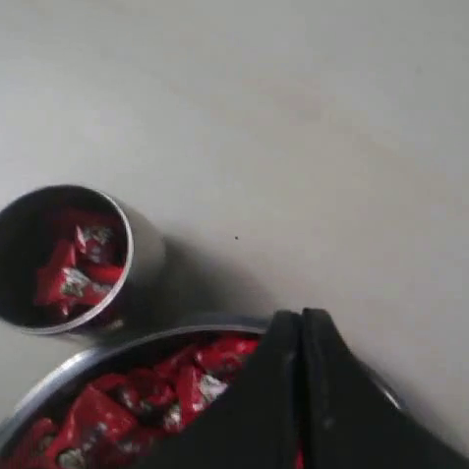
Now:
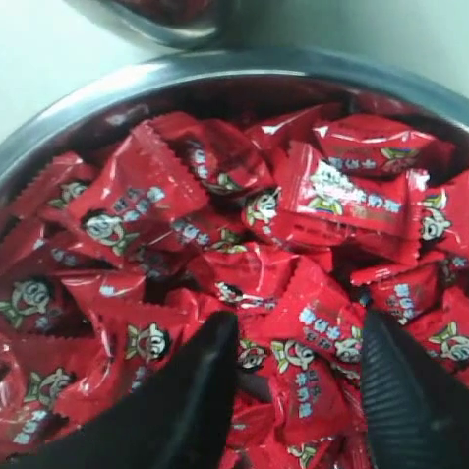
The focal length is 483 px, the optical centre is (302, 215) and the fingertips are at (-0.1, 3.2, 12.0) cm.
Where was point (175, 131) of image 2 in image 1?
[109, 385]
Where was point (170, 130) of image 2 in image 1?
[105, 385]
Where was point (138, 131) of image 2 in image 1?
[85, 391]
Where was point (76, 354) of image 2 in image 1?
out of view
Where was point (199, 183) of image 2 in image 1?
[128, 412]
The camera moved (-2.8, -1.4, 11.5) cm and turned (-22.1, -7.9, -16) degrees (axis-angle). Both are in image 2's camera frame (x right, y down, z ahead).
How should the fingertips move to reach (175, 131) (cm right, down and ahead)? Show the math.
Match in image 1: (109, 385)
Lens distortion: small, but the point shifts too little to triangulate reliably
Depth ≈ 13.9 cm
Right of the camera = (x − centre x) × depth ÷ focal length = (175 − 302) × 13.9 ÷ 483 = -3.7 cm
Down from the camera = (y − centre y) × depth ÷ focal length = (131 − 215) × 13.9 ÷ 483 = -2.4 cm
Offset = (right, down, depth) − fingertips = (-3.7, -2.4, 13.9) − (-0.1, 3.2, 12.0) = (-3.6, -5.6, 1.9) cm
Between the fingers? no
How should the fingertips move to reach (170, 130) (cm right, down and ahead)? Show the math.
Match in image 1: (105, 385)
Lens distortion: small, but the point shifts too little to triangulate reliably
Depth ≈ 14.0 cm
Right of the camera = (x − centre x) × depth ÷ focal length = (170 − 302) × 14.0 ÷ 483 = -3.8 cm
Down from the camera = (y − centre y) × depth ÷ focal length = (130 − 215) × 14.0 ÷ 483 = -2.5 cm
Offset = (right, down, depth) − fingertips = (-3.8, -2.5, 14.0) − (-0.1, 3.2, 12.0) = (-3.7, -5.7, 2.0) cm
Between the fingers? no
